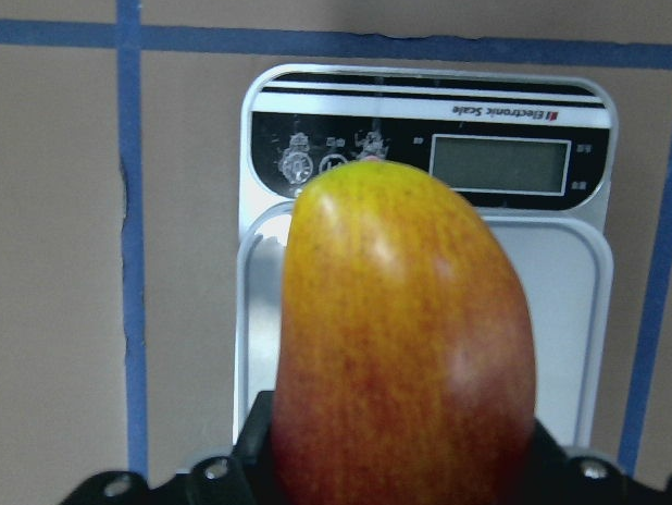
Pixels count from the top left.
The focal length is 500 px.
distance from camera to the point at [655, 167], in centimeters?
around 21.3 cm
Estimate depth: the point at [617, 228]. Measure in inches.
around 8.6 in
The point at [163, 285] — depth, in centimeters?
around 22.1 cm
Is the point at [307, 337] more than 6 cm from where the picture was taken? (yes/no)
yes
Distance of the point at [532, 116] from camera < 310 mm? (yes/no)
yes
